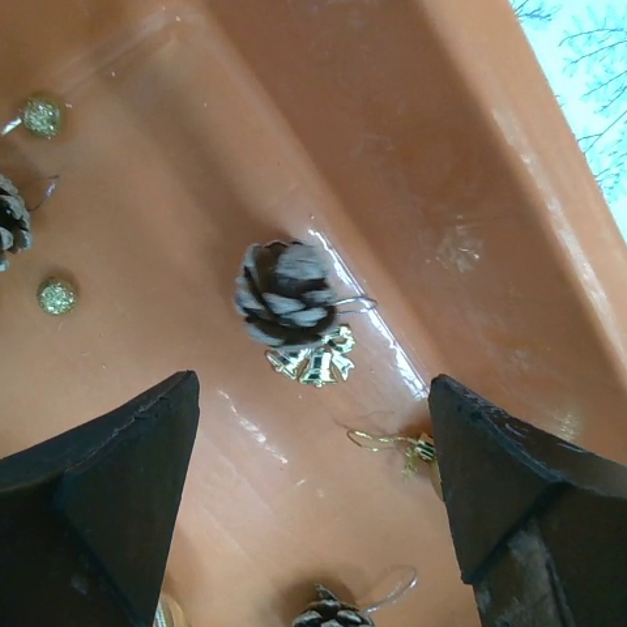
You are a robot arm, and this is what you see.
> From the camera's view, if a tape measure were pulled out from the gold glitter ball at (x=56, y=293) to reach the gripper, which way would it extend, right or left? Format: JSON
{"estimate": "right"}
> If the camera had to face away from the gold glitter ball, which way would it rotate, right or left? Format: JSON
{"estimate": "right"}
